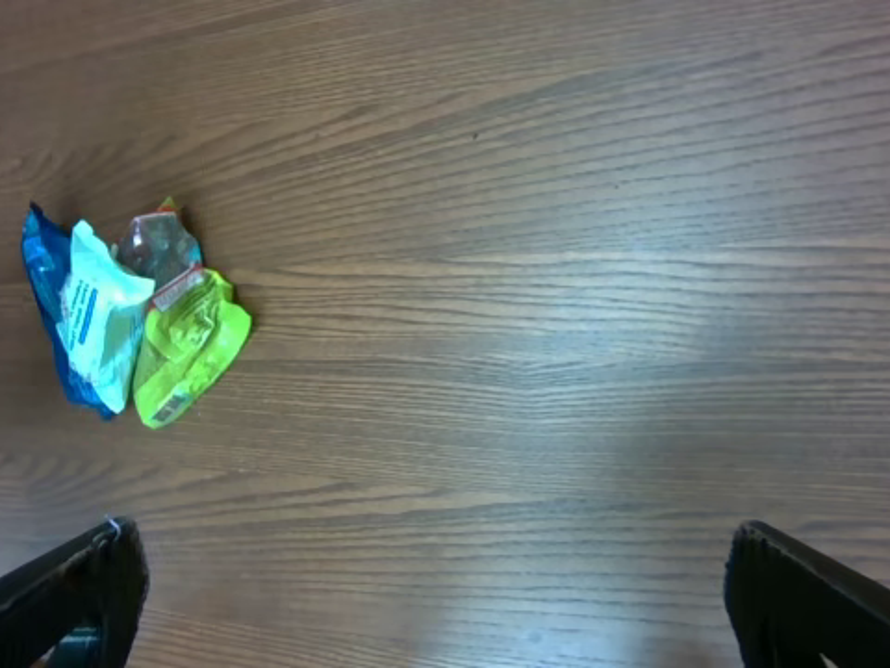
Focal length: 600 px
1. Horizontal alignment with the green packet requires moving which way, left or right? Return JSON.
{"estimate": "left"}
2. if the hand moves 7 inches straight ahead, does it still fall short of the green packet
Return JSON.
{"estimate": true}
